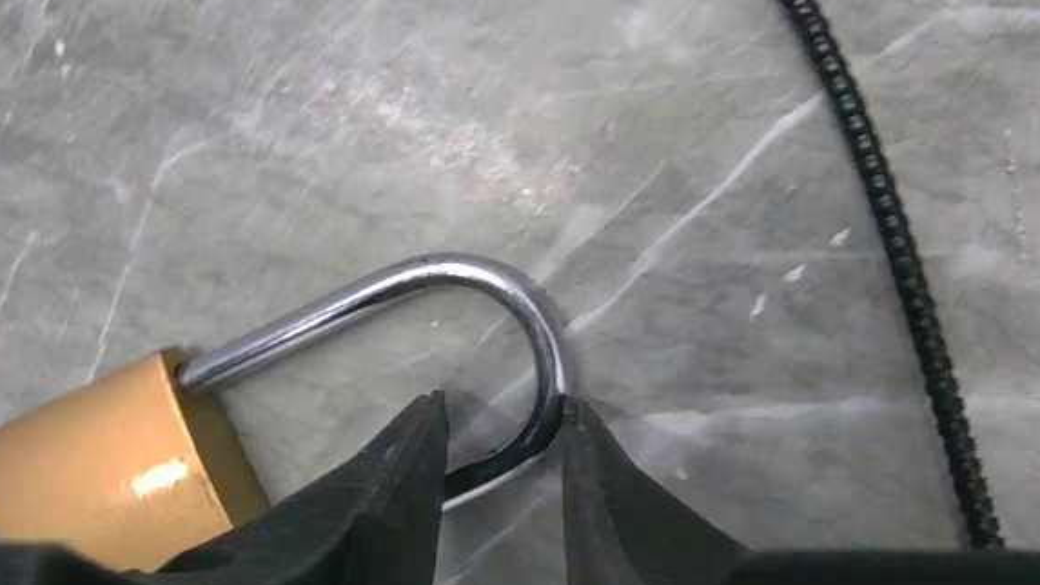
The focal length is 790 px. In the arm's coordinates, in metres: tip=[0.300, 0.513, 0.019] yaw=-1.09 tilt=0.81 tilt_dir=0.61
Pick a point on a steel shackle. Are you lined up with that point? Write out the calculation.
Steel shackle: pixel (474, 269)
Spot straight below the gripper: (505, 409)
Gap right in the picture: about -0.006 m
Gap up in the picture: about 0.027 m
Picture right, in the arm's axes = (cos(yaw), sin(yaw)) = (cos(-1.09), sin(-1.09)) = (0.462, -0.887)
Picture up, in the arm's axes = (-sin(yaw), cos(yaw)) = (0.887, 0.462)
Move = gap right * picture right + gap up * picture up = -0.006 * (0.462, -0.887) + 0.027 * (0.887, 0.462) = (0.021, 0.018) m
New position = tip + move = (0.300, 0.513) + (0.021, 0.018) = (0.321, 0.531) m
Distance to move = sqrt(0.021^2 + 0.018^2) = 0.028 m
Lined up (within 0.02 m)? 0.028 >= 0.02, so no
